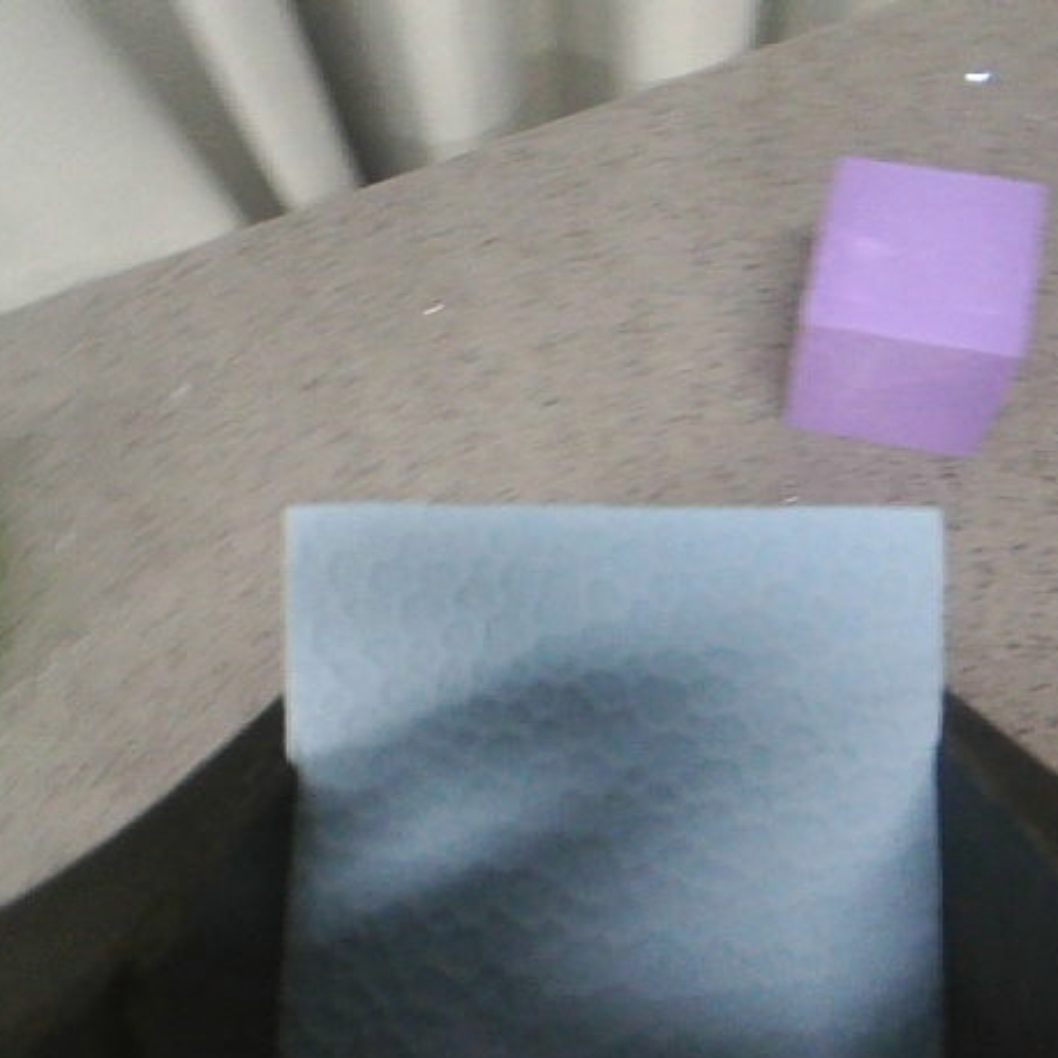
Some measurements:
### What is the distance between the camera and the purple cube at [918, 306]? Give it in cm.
30.9 centimeters

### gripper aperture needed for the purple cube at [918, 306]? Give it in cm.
6.0 centimeters

